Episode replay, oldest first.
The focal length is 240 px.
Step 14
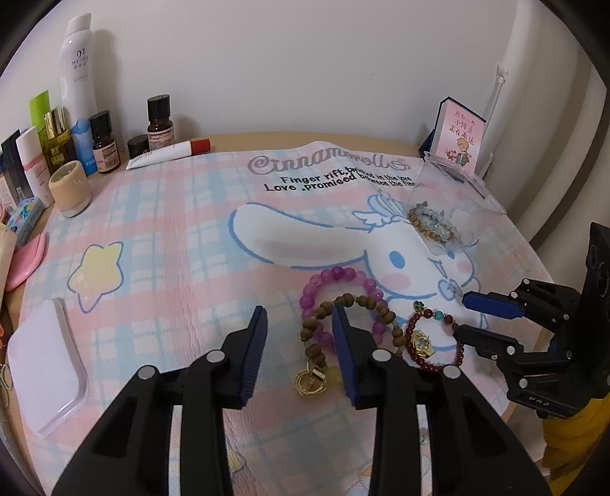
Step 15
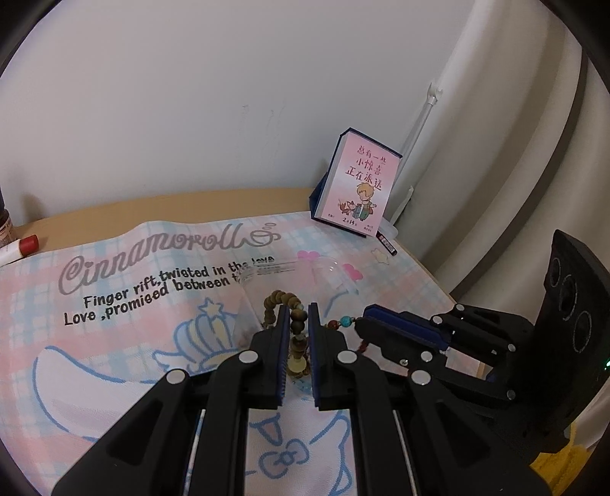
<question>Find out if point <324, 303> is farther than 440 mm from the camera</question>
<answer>No.</answer>
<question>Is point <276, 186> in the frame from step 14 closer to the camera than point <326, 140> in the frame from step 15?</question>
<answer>Yes.</answer>
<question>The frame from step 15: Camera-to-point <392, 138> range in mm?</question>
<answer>About 536 mm.</answer>
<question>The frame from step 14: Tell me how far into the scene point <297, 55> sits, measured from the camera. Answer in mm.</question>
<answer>About 269 mm.</answer>
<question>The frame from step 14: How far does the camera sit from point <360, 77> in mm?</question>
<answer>About 330 mm.</answer>
